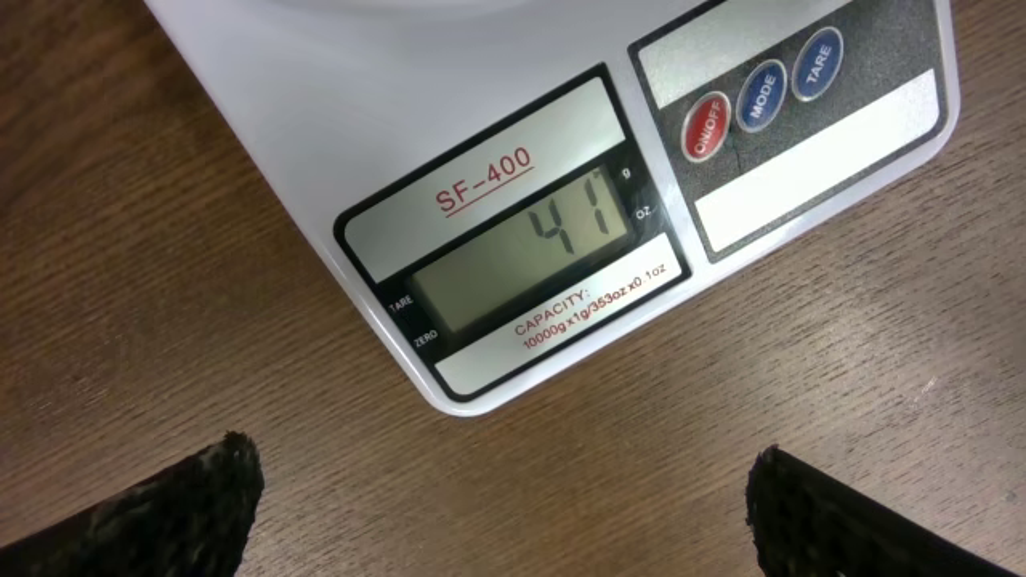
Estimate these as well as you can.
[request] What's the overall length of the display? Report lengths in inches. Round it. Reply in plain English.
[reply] The overall length of the display works out to 2 inches.
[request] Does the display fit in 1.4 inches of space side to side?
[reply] yes
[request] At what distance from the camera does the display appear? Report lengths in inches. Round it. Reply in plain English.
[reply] The display appears at a camera distance of 5 inches.
